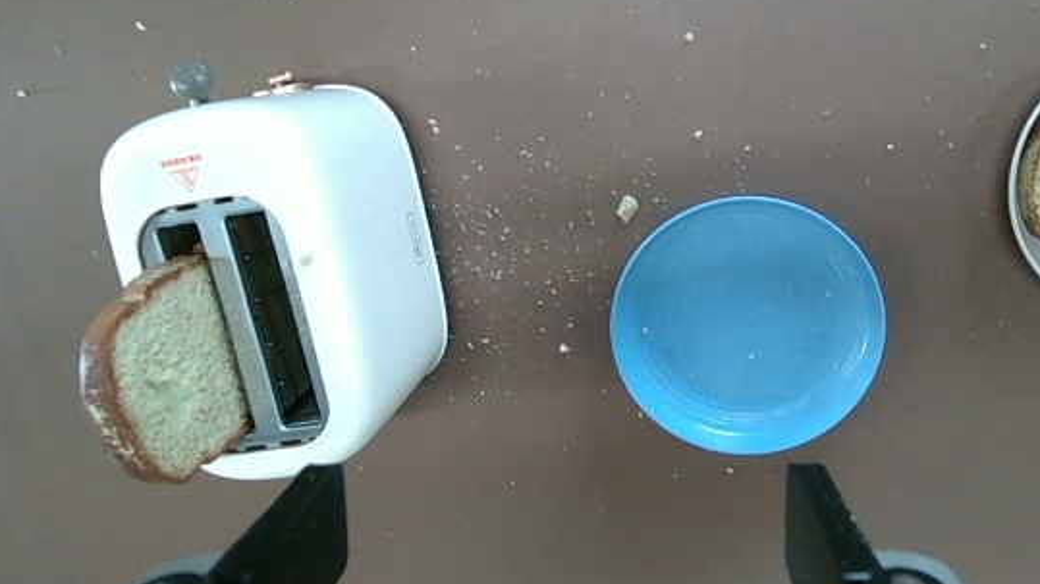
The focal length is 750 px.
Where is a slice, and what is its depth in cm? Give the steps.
Location: (157, 367)
Edges: (133, 281), (186, 478)
Apparent span = sqrt((186 - 133)^2 + (478 - 281)^2) = 204 px
Real span ≈ 10.7 cm
Distance from the camera = focal length * real span / apparent span = 750 * 10.7 / 204 = 39.3 cm
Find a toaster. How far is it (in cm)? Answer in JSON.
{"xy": [294, 187], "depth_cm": 40.4}
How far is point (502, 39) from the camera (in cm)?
53.9
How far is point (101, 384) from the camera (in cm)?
35.4
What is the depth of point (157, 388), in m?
0.380
